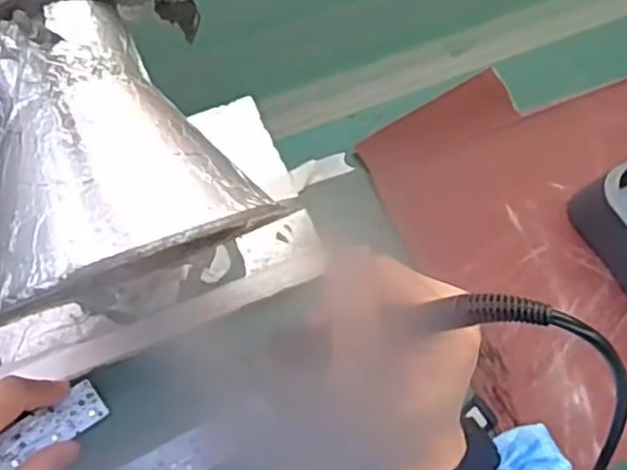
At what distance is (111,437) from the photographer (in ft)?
1.309

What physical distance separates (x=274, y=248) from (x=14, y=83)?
0.193m

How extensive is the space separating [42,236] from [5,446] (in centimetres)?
16.9

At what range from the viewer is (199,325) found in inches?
16.90

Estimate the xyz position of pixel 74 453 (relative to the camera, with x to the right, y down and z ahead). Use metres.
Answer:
(-0.136, 0.124, 0.392)

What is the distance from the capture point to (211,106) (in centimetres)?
48.4

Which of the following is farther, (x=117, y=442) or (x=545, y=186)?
(x=545, y=186)

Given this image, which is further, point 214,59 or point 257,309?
point 214,59

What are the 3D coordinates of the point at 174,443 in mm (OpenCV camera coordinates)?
(-80, 120, 397)

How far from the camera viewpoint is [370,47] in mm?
534

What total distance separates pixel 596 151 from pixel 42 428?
402 mm

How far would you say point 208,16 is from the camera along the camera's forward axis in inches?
20.11

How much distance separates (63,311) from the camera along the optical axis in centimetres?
42.7

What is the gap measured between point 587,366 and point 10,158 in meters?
0.349

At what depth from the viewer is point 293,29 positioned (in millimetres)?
527

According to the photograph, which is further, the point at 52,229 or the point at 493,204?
the point at 493,204

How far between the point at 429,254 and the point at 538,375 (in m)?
0.101

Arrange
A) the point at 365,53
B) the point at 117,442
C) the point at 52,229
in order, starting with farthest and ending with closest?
the point at 365,53 > the point at 117,442 > the point at 52,229

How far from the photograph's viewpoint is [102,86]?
0.307m

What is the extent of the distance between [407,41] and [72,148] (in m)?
0.322

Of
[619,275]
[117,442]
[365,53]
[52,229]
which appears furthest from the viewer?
[365,53]

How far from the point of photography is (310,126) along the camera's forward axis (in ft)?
1.623

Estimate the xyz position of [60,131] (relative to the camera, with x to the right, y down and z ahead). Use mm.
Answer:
(-105, -43, 292)
